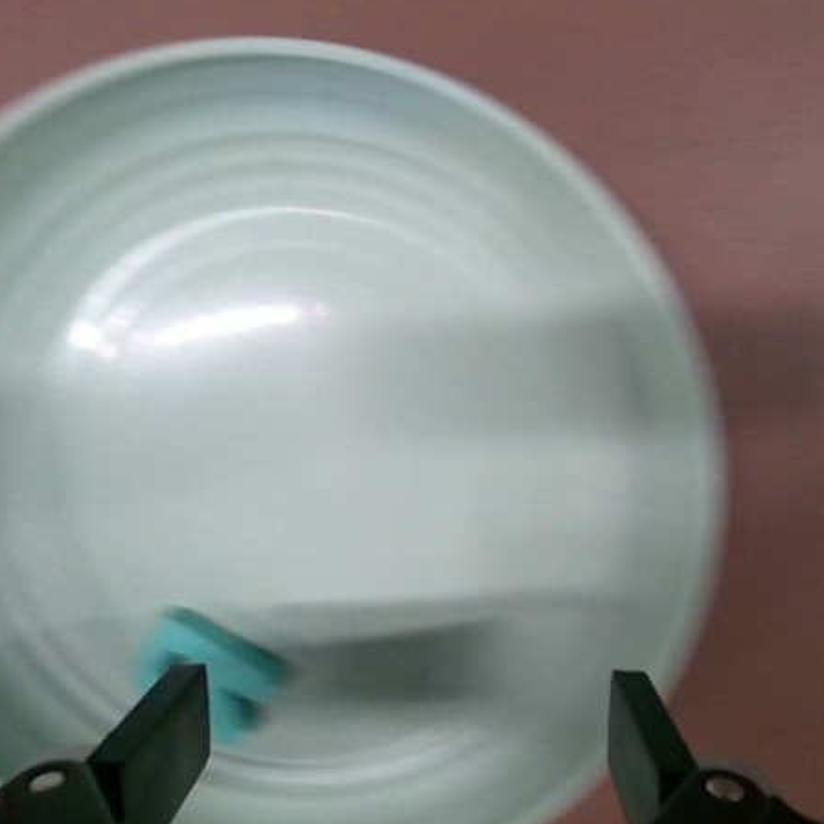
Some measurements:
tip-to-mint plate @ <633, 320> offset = Right by 5.0 cm, then up by 8.9 cm, then forward by 0.3 cm.
